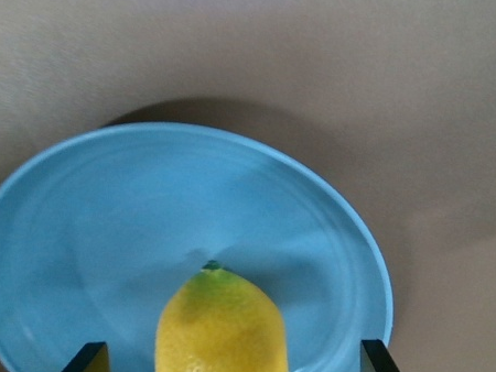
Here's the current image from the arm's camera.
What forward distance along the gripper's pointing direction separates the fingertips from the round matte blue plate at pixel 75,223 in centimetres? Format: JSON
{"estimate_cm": 4.9}
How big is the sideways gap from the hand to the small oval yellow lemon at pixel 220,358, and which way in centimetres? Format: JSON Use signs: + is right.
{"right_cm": -0.7}
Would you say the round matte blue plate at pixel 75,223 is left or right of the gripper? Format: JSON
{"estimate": "left"}
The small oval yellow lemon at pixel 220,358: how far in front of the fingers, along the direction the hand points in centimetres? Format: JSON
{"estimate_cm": 1.5}
